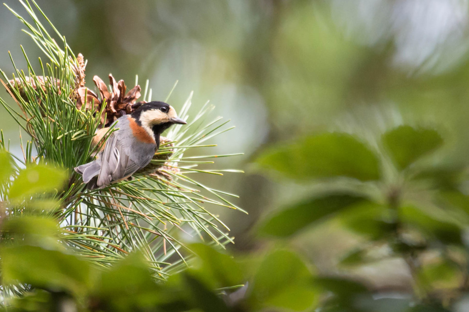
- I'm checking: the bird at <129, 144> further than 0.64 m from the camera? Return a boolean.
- false
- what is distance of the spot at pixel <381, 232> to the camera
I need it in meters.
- 0.30 m
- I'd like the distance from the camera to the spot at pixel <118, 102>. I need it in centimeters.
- 48 cm
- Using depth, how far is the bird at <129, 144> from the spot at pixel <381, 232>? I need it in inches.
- 9 in
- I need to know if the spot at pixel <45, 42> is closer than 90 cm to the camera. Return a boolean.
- true
